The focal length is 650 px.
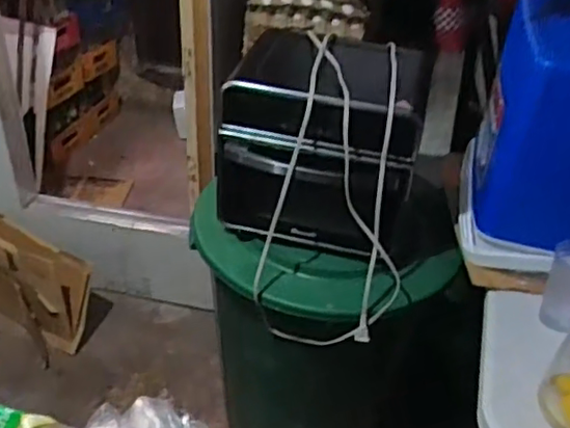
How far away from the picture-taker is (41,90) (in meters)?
2.137

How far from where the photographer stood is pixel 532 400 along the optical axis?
0.887 metres

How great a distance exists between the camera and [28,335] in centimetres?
177.9

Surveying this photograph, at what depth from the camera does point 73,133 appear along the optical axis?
243.8 centimetres

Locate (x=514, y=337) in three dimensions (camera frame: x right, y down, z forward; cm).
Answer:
(33.4, 17.9, 95.5)

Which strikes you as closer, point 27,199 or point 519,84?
point 519,84

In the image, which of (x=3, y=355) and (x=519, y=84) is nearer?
(x=519, y=84)

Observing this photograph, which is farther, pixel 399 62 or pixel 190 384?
pixel 190 384

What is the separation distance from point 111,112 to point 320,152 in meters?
1.763

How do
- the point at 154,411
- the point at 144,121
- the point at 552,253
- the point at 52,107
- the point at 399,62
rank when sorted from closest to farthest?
1. the point at 154,411
2. the point at 552,253
3. the point at 399,62
4. the point at 52,107
5. the point at 144,121

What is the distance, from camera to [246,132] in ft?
3.664

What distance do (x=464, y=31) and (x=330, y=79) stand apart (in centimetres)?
111.7

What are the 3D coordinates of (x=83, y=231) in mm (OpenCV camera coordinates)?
(-581, 49, 1877)

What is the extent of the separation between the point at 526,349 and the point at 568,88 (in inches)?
15.31

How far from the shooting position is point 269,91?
3.526 ft

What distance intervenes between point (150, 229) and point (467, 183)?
0.968 meters

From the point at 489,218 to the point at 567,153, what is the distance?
167 millimetres

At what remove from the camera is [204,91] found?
1546 mm

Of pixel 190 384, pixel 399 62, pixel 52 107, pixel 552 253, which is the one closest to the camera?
pixel 552 253

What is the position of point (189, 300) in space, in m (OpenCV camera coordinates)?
(-0.284, 0.258, 1.939)

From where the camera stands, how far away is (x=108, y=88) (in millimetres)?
2703

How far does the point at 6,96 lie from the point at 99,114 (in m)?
0.891

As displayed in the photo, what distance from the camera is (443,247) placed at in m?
1.213
